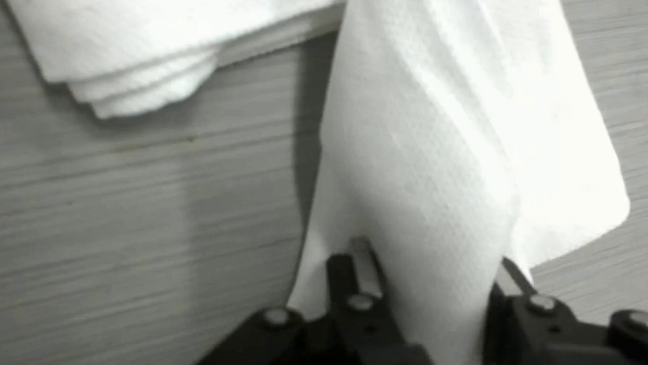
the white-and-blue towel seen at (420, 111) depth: 14 cm
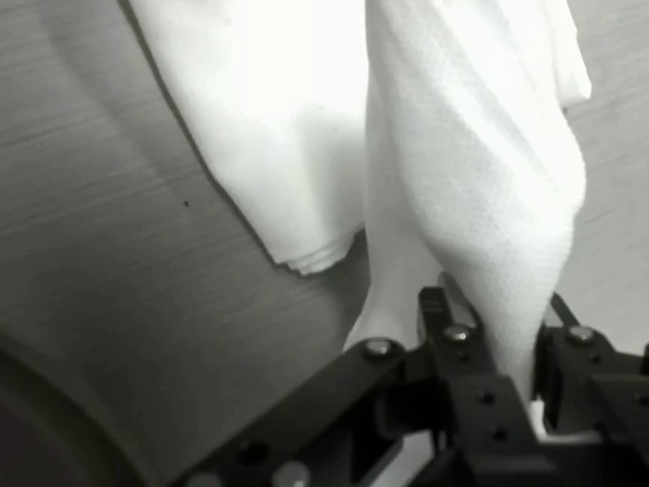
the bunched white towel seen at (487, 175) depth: 13 cm
